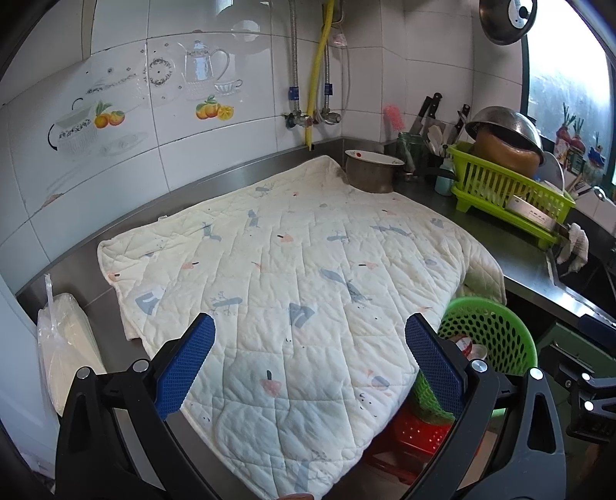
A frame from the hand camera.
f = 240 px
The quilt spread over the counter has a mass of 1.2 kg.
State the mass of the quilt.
The quilt has a mass of 1.2 kg.

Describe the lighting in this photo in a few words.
Bright near the window, dim in the lower corners.

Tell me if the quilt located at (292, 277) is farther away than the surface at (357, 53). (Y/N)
N.

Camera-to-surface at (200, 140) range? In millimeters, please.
448 mm.

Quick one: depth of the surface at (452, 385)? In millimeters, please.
62 mm.

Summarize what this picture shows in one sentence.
A gripper's view of a kitchen where a patterned white quilt is spread over the counter, with a metal pot, a green dish rack and a green basket nearby.

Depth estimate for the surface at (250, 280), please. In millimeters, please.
387 mm.

